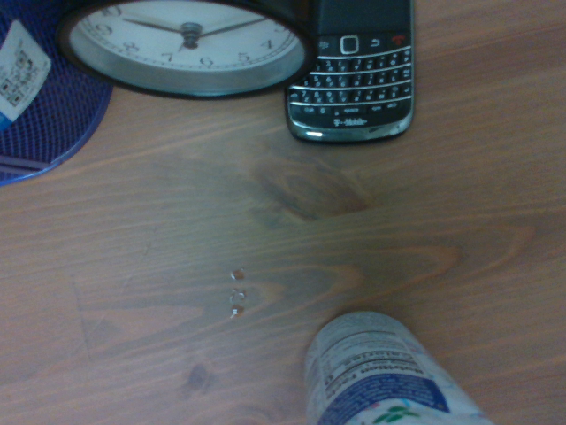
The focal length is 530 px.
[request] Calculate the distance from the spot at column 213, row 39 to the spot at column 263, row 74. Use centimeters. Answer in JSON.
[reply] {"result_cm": 2.7}
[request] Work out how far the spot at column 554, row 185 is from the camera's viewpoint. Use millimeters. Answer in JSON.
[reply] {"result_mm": 255}
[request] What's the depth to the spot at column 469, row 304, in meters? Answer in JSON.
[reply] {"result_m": 0.256}
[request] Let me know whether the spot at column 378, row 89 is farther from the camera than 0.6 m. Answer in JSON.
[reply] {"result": false}
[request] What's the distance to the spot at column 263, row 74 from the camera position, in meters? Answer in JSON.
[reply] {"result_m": 0.233}
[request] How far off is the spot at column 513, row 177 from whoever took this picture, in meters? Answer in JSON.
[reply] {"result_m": 0.255}
